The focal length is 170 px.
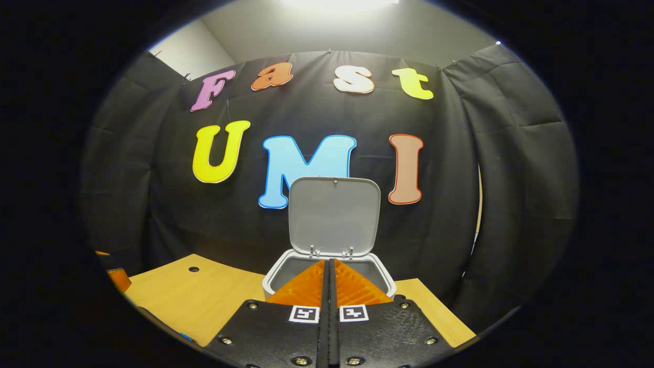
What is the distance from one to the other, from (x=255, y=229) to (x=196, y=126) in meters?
0.655

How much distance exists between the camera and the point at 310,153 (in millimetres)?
576

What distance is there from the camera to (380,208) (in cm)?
58.3

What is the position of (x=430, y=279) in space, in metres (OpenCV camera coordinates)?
(0.501, 0.517, 0.557)

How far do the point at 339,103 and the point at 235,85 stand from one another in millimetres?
574

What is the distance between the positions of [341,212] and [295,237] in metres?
0.124

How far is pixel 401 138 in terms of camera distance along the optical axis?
0.582m

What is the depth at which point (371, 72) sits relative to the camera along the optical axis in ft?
2.080

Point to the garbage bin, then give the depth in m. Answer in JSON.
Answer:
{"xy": [275, 278], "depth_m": 0.225}

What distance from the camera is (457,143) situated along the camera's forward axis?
0.557 m

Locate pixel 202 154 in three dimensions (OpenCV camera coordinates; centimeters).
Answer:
(-55.9, -15.6, 57.9)

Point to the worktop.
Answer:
(202, 294)

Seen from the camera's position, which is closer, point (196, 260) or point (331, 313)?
point (331, 313)

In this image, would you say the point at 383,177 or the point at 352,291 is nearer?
the point at 352,291

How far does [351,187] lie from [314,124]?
0.388 metres

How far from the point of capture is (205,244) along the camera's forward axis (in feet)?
1.942

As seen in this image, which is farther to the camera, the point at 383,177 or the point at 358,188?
the point at 383,177

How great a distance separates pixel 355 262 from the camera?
1.117 ft

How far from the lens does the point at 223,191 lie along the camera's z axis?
23.03 inches

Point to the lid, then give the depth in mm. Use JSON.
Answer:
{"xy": [334, 215], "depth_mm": 343}
